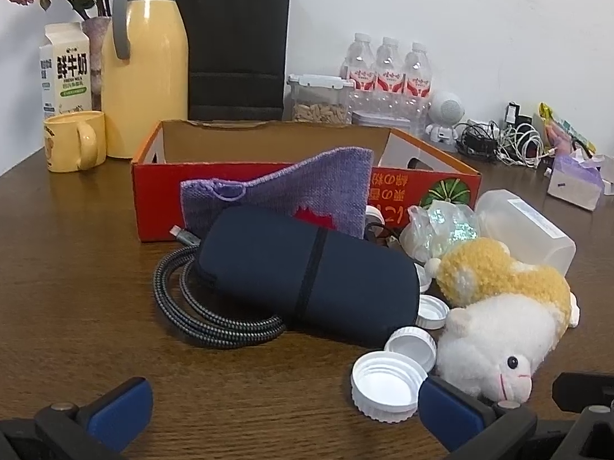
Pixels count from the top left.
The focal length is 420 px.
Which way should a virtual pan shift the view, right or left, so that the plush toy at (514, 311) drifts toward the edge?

Left.

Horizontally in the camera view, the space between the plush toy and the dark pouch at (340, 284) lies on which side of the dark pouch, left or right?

Right.

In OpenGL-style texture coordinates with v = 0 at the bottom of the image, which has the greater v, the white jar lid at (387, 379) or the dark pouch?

The dark pouch.

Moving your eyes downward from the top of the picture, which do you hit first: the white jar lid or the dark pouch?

The dark pouch.

